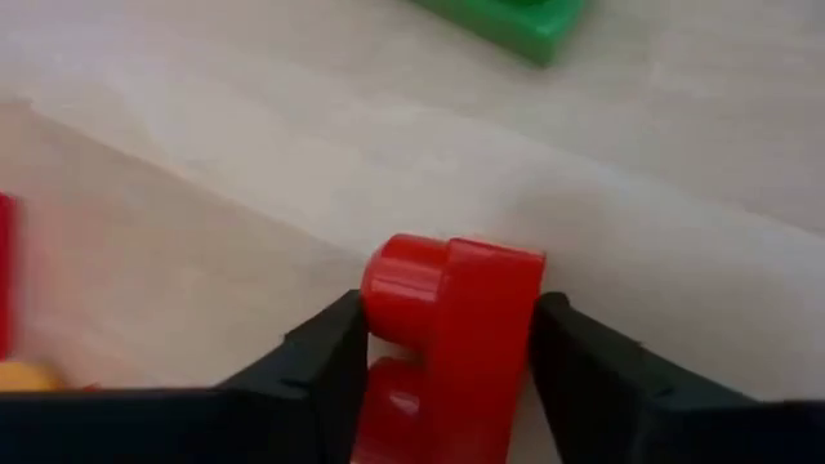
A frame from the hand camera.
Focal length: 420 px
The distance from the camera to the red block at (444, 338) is 8.2 centimetres.
